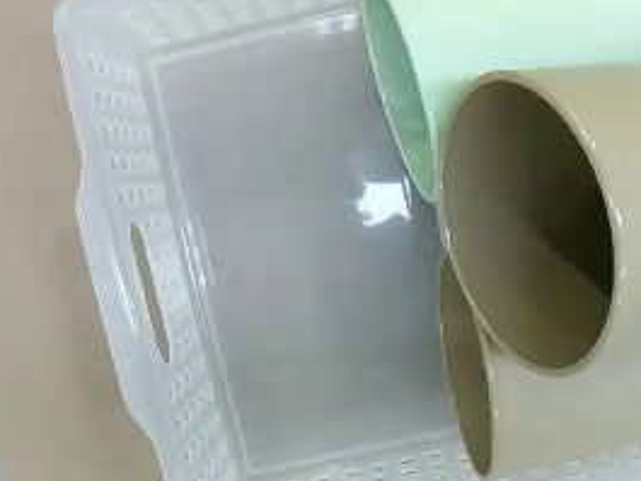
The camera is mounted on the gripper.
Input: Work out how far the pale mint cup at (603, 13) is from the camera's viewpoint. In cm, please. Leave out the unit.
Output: 27.6
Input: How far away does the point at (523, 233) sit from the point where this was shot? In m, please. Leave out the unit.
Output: 0.286
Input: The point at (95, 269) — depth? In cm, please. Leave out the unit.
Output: 30.5
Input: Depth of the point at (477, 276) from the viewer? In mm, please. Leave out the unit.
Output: 278
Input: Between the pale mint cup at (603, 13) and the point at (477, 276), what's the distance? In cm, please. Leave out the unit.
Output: 9.8
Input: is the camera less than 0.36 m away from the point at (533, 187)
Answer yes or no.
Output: yes
